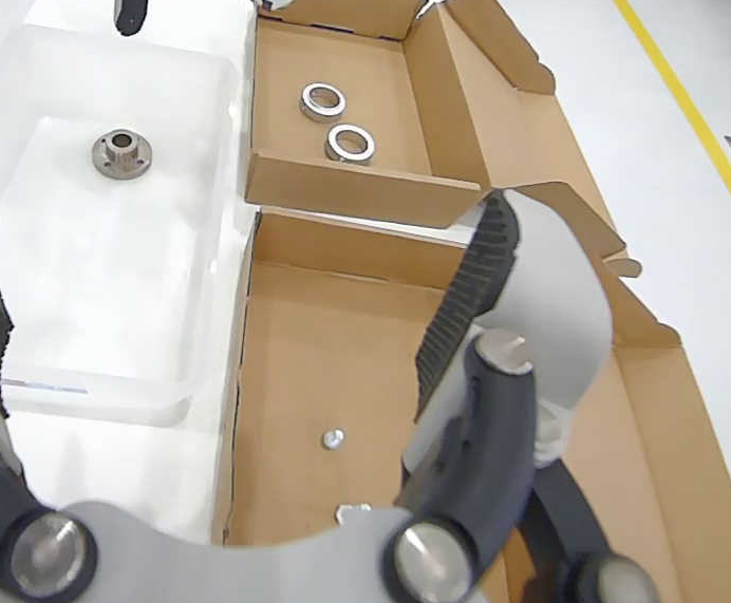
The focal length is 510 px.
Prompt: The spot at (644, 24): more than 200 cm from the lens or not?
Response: Yes.

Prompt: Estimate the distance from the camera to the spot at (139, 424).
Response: Looks like 34.8 cm.

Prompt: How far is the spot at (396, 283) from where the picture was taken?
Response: Close to 47.6 cm.

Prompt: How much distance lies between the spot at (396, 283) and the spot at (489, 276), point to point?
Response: ~37.4 cm

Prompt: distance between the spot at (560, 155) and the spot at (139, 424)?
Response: Straight line: 62.1 cm.

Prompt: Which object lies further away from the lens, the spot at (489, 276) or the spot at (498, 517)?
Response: I think the spot at (489, 276).

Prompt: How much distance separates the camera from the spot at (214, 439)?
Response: 36.4 cm or so.

